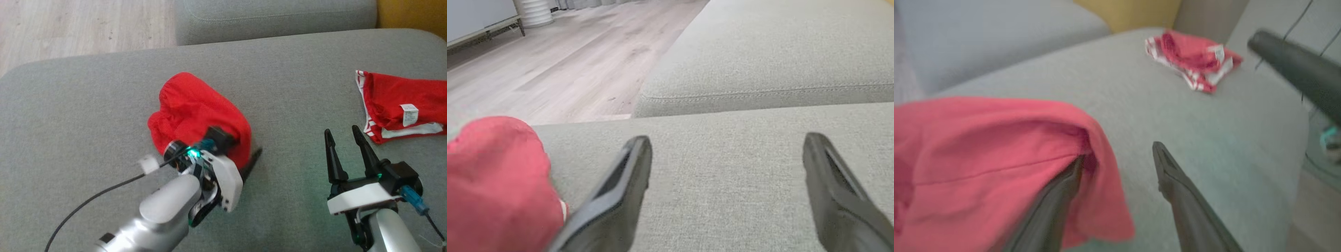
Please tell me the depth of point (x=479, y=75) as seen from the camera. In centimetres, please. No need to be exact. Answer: 225
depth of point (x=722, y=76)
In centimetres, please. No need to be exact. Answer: 60
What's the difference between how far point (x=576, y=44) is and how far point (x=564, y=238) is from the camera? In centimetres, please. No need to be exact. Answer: 247
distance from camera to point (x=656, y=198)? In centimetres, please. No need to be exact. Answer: 29
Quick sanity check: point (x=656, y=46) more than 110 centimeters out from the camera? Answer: yes
